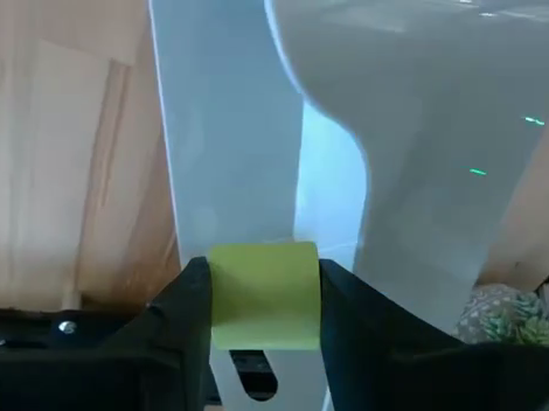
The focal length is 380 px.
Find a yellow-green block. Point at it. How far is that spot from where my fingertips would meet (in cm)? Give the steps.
Where the fingertips would meet: at (264, 279), depth ≈ 11.0 cm
Yellow-green block: at (264, 273), depth ≈ 9.8 cm
Ahead = object depth − fingertip depth = 9.8 − 11.0 = -1.2 cm
Right of the fingertips ≈ -0.1 cm
Down from the fingertips ≈ -0.4 cm
Total distance = √(ahead² + right² + down²) = √((-1.2)² + (-0.1)² + (-0.4)²) = 1.3 cm
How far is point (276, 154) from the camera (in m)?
0.208
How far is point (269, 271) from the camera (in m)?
0.098
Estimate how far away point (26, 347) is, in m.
0.229
